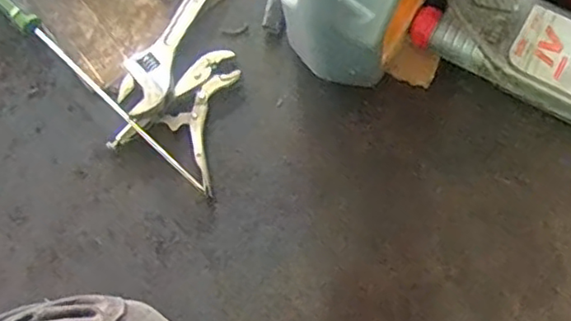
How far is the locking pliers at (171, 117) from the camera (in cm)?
75.0
